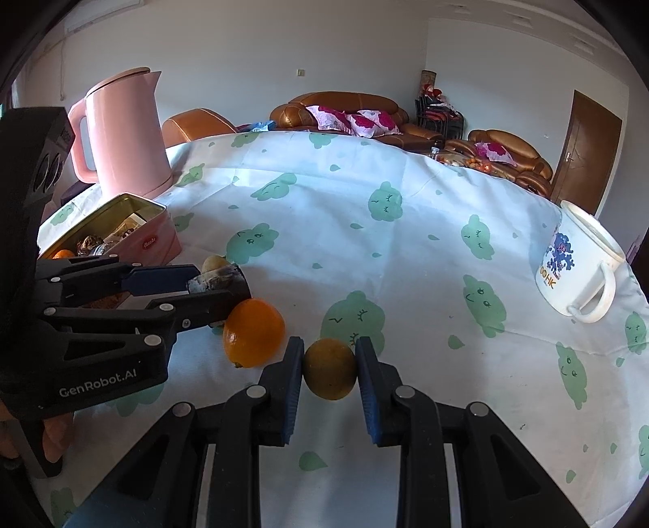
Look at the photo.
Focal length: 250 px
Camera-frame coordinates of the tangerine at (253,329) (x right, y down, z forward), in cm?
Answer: -3.9, 2.6, 12.7
